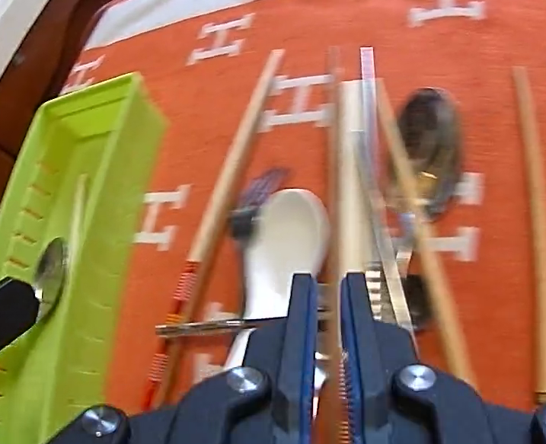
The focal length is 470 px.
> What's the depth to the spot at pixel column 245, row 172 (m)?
about 0.275 m
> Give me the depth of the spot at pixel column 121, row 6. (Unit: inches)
about 17.9 in
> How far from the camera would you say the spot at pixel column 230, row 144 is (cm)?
about 29.1 cm
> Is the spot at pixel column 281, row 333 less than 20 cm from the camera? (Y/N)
Y
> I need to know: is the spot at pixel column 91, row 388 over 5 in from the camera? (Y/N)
Y
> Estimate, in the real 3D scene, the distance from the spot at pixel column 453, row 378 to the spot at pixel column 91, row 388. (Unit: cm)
about 23.3 cm
